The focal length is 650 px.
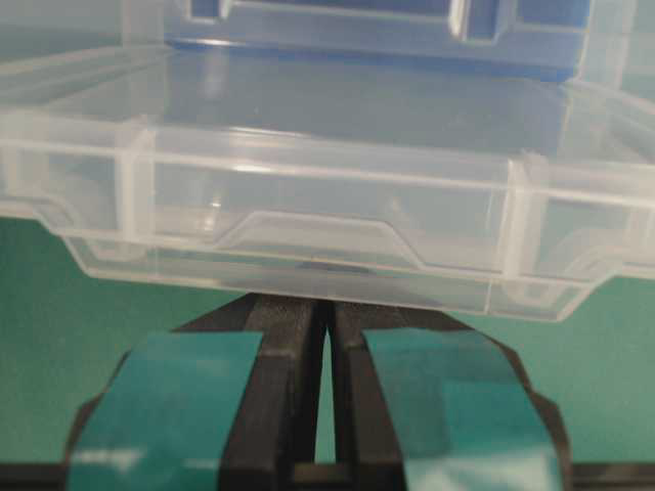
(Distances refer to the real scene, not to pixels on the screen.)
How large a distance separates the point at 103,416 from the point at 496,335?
0.245 meters

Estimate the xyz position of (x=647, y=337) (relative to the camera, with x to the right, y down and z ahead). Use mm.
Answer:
(145, 42, 284)

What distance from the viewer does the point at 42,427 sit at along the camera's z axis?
0.326m

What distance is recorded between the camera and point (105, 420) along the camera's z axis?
69 millimetres

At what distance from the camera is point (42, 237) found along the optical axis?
0.296 metres

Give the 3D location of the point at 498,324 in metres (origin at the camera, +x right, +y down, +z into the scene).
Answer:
(0.081, 0.037, 0.289)

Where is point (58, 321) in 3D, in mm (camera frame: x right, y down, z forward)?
(-122, 38, 308)

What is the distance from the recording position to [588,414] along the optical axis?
0.974ft

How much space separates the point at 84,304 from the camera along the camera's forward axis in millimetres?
304

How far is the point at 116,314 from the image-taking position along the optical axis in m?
0.304

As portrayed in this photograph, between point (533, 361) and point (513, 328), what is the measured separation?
0.062ft

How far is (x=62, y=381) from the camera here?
317 millimetres

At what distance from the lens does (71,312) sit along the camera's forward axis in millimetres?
306

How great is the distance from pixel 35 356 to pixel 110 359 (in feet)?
0.123

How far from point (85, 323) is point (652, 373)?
260 mm

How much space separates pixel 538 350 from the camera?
0.291 meters
